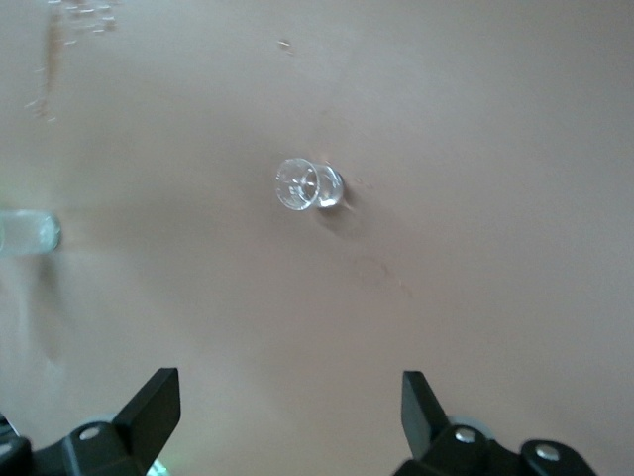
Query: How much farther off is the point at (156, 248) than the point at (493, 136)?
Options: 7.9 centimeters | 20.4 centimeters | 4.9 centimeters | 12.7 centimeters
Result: 20.4 centimeters
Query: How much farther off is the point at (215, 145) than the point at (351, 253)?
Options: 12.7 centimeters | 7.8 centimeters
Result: 7.8 centimeters
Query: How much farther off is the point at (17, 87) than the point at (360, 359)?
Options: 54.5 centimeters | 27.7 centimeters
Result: 27.7 centimeters
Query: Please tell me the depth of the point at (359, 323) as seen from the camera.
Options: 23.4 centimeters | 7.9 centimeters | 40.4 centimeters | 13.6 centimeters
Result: 40.4 centimeters
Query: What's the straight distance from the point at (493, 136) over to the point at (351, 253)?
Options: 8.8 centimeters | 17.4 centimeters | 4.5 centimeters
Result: 17.4 centimeters
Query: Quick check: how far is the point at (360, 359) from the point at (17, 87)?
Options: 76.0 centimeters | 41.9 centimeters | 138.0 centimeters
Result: 76.0 centimeters
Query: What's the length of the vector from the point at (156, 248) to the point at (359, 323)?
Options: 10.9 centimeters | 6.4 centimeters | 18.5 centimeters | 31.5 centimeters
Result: 31.5 centimeters
